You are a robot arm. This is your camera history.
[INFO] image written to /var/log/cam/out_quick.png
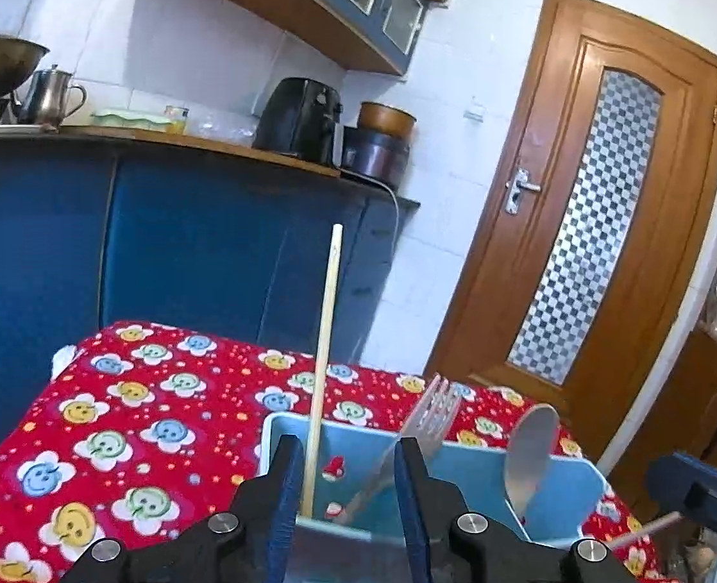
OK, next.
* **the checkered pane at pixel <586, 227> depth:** 129.4 cm
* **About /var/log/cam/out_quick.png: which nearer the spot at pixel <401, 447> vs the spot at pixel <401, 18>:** the spot at pixel <401, 447>
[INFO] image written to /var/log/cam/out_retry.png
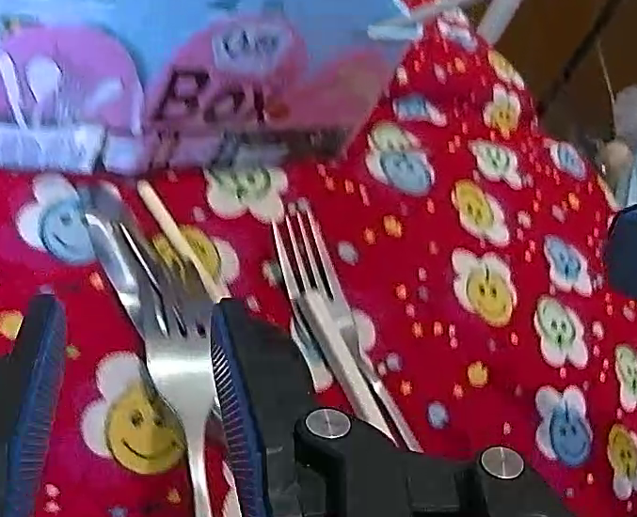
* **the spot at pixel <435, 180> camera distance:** 29.0 cm
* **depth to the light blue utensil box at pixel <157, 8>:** 16.0 cm
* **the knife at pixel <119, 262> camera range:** 18.5 cm
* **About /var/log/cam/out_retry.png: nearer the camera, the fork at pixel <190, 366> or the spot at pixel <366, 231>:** the fork at pixel <190, 366>
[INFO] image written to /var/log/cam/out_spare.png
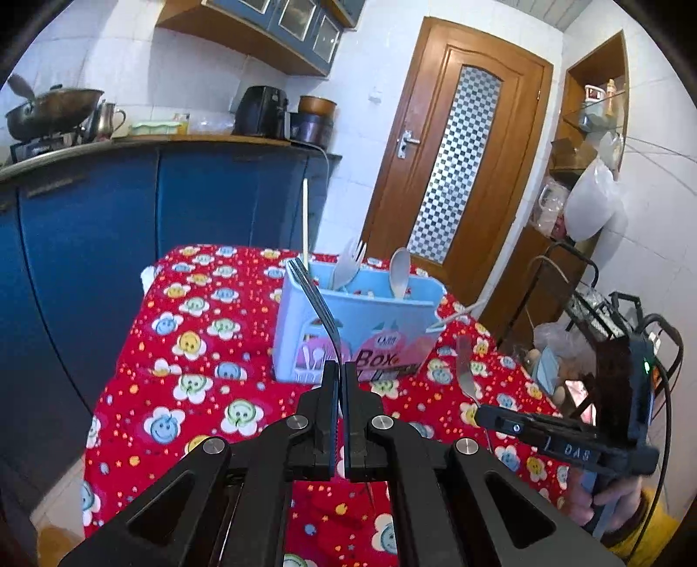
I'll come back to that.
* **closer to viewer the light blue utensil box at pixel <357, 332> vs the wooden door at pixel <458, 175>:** the light blue utensil box
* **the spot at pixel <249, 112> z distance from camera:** 99.5 cm
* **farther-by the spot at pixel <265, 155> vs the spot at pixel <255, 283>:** 48.2 cm
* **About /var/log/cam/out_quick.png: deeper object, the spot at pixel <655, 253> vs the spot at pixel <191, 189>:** the spot at pixel <655, 253>
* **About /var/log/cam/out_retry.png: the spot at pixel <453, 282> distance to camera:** 25.4 cm
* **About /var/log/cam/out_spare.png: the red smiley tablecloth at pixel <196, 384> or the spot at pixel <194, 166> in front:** the red smiley tablecloth at pixel <196, 384>
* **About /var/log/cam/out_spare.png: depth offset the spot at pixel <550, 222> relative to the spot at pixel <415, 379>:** 67.2 cm
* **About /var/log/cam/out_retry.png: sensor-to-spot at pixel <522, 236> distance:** 29.7 cm
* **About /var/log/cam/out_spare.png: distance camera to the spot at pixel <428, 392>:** 30.0 cm
